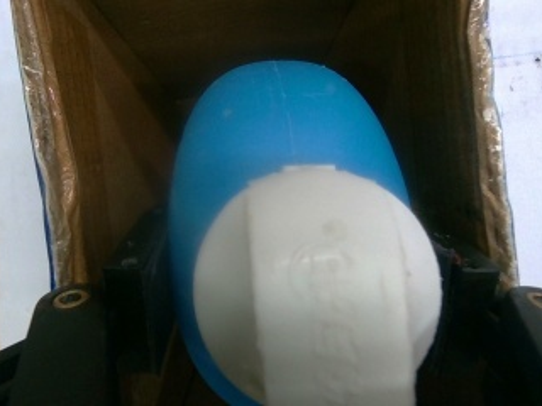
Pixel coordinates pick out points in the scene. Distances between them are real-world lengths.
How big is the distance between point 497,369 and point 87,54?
0.12m

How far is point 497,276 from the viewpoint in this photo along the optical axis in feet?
0.23

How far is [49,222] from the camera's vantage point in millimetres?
78

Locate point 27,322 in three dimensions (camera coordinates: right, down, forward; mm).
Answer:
(-172, 85, 248)

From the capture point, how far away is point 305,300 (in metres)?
0.05

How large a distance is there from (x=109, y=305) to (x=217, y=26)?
0.11 meters

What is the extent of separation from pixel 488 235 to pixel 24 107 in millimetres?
281

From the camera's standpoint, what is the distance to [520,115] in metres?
0.25

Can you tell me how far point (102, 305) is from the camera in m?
0.07

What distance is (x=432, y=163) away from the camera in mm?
89

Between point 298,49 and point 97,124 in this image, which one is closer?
point 97,124

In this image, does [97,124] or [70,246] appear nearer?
[70,246]

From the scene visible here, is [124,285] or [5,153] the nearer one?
[124,285]

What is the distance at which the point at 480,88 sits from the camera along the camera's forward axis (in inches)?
3.13

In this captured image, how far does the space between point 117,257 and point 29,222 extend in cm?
22.3

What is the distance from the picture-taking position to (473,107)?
0.08 metres

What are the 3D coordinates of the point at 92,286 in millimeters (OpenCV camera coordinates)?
(-35, 16, 69)

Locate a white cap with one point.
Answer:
(292, 246)
